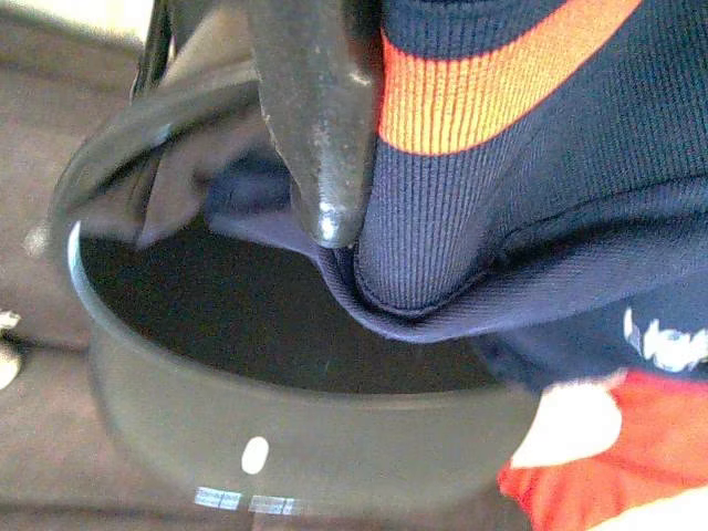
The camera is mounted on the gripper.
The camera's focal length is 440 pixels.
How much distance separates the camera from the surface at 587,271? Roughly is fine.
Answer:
82 mm
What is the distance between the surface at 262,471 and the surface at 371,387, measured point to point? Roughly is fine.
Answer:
131 mm
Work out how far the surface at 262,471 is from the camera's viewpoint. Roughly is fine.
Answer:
388 mm
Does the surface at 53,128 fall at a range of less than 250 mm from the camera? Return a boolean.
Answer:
False
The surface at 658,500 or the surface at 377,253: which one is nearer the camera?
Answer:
The surface at 377,253
